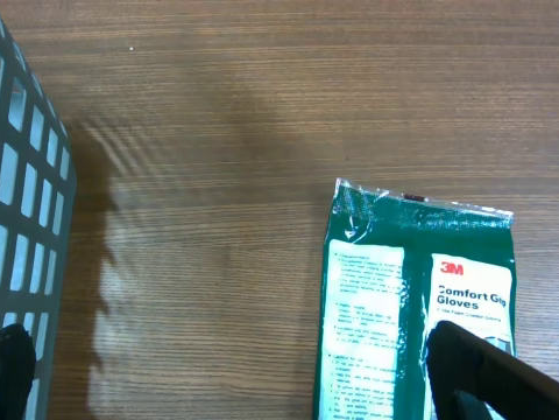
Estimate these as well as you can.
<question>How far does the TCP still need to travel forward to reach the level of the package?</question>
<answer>Roughly 145 millimeters.</answer>
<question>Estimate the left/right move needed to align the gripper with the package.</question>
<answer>Something like 129 millimeters to the right.</answer>
